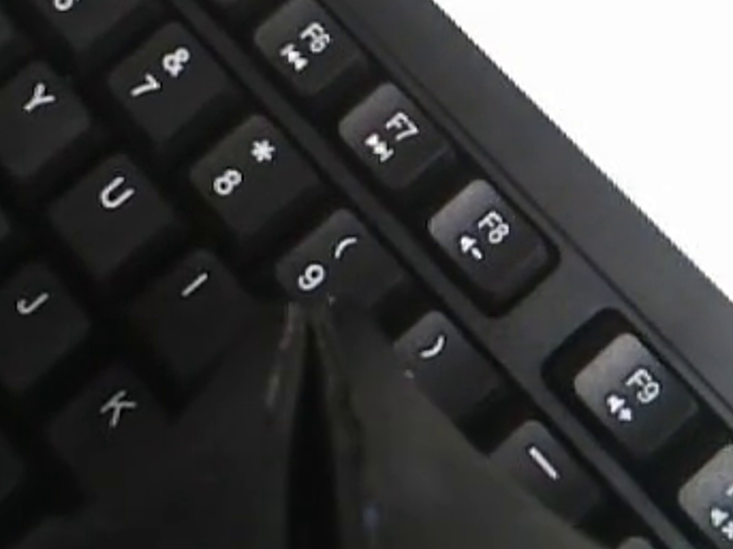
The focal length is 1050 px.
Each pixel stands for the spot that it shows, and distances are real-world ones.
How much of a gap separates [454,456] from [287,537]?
1.6 cm

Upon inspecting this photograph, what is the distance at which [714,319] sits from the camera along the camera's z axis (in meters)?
0.156

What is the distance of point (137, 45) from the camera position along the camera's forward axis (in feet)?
0.504

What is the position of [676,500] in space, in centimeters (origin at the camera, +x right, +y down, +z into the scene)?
(4.2, 3.0, 15.2)

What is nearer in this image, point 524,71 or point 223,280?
point 223,280

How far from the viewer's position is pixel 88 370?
15.0 centimetres

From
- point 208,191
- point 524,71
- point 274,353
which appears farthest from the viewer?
point 524,71

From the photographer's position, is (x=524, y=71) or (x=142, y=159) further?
(x=524, y=71)

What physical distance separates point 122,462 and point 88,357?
0.050ft

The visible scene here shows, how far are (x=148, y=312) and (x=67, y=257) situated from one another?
1.4cm

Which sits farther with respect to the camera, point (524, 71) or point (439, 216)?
point (524, 71)

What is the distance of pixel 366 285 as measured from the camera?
0.497 ft

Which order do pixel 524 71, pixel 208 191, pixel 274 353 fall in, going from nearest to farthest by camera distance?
pixel 274 353 < pixel 208 191 < pixel 524 71

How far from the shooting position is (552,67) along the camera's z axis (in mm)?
175

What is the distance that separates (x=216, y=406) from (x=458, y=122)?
0.249 feet

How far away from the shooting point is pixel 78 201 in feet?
0.493

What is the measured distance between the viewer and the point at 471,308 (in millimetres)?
153

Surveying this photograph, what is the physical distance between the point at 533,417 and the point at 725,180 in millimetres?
56

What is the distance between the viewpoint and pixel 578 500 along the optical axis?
0.151 metres

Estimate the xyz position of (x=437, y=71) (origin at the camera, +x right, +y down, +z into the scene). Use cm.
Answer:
(1.1, -3.0, 15.5)

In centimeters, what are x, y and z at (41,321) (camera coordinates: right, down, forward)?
(-4.6, 0.7, 14.9)

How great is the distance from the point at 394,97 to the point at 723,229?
2.39 inches

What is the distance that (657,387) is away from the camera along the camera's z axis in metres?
0.153
